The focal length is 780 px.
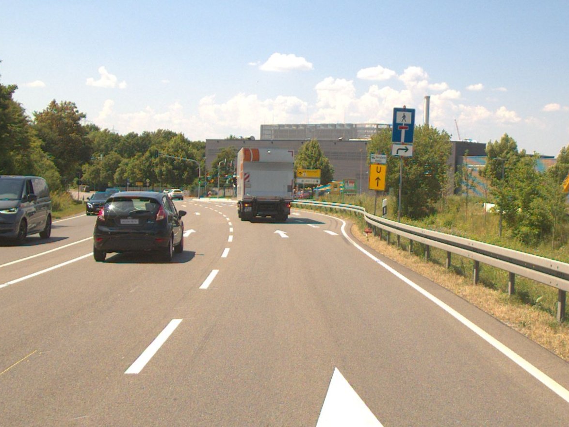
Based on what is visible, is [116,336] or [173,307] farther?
[173,307]

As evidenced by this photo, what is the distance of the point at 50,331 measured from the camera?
8.81 meters

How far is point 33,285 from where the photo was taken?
42.2ft

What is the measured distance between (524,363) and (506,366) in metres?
0.21

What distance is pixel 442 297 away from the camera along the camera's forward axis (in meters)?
11.6

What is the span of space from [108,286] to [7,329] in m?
3.92

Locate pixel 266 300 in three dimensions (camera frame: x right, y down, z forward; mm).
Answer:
(-255, 1178, 11213)

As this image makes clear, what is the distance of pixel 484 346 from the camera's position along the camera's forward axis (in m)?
7.95

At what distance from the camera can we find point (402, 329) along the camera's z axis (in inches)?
347

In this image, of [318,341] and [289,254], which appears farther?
[289,254]

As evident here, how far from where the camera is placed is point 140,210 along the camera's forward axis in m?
16.5

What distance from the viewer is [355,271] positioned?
15.2 m

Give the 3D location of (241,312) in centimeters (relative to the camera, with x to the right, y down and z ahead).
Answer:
(-56, 122, 1018)

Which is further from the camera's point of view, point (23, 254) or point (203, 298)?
point (23, 254)

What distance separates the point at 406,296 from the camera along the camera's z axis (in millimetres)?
11609

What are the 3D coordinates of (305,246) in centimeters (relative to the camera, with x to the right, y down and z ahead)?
(61, 89, 2217)

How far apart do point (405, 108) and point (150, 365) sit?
15.2 m

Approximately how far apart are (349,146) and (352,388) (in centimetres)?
2225

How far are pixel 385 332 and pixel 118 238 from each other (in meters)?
8.62

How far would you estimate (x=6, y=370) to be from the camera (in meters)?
6.90

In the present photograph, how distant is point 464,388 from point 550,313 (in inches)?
160

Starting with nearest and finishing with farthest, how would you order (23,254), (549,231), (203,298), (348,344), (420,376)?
(420,376) < (348,344) < (203,298) < (23,254) < (549,231)

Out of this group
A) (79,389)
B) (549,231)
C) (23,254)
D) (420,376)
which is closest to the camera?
(79,389)
